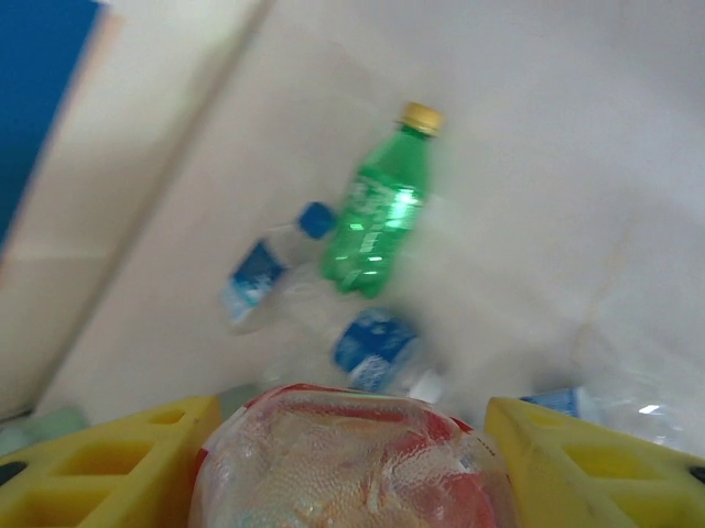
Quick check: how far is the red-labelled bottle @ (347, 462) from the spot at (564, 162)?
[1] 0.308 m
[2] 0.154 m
1

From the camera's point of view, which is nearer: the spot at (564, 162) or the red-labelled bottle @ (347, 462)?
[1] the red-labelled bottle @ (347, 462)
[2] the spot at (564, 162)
1

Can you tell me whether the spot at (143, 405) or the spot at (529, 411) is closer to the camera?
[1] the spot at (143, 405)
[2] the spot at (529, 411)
2

